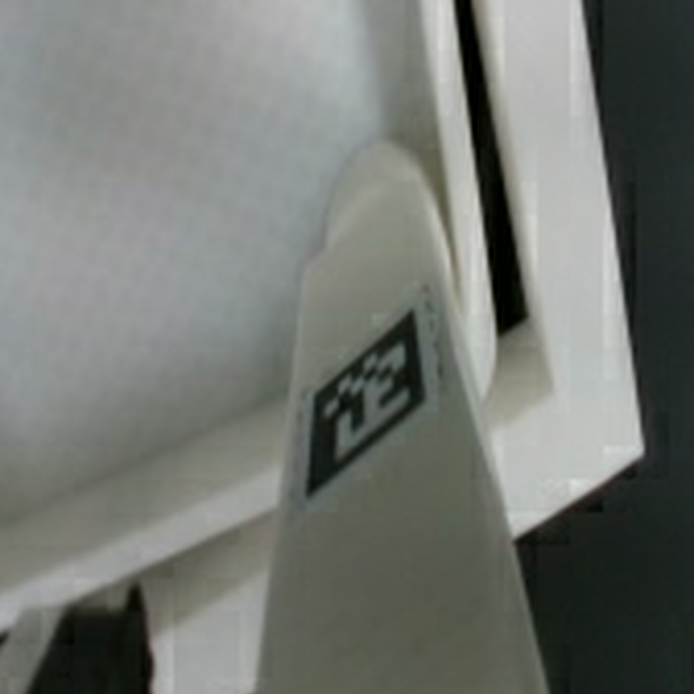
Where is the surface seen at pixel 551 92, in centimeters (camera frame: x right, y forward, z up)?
(4.9, 15.2, 3.4)

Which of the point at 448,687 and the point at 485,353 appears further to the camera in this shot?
the point at 485,353

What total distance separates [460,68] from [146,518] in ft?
0.365

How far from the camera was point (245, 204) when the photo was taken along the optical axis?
188 mm

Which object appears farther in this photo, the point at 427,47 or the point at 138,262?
the point at 138,262

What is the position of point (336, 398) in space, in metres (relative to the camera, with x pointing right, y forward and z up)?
(-0.002, 0.114, -0.005)

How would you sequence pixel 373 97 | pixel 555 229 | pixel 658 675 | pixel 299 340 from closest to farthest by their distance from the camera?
pixel 299 340 → pixel 555 229 → pixel 373 97 → pixel 658 675

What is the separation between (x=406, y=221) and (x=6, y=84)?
114mm

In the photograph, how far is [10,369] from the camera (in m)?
0.200

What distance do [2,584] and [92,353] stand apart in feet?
0.145

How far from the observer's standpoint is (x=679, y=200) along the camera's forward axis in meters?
0.188

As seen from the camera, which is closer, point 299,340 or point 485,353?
point 299,340

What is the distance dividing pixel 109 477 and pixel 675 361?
176mm

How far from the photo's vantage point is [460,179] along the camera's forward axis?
0.529 ft

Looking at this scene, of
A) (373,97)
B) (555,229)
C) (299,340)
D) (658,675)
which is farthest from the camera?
(658,675)

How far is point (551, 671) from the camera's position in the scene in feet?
0.736

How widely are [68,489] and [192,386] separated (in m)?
0.044

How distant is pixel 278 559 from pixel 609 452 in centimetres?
11.1

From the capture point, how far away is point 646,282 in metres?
0.193

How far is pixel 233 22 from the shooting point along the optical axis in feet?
0.581

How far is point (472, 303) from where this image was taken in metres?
0.164

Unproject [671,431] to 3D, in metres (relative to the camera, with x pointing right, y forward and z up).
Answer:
(0.103, 0.204, -0.015)

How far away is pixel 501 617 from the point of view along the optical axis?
0.067m
